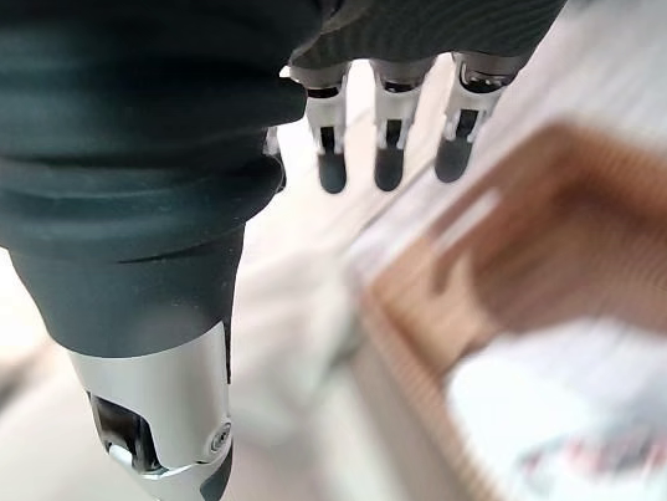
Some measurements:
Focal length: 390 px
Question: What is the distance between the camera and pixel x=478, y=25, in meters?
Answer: 0.099

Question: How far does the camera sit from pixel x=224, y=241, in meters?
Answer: 0.063

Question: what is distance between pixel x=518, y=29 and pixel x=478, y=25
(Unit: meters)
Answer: 0.012

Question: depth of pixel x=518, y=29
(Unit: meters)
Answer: 0.103

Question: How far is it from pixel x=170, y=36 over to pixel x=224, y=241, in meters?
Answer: 0.028

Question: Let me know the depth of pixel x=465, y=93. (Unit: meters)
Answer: 0.151

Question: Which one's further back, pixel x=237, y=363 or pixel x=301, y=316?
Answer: pixel x=301, y=316

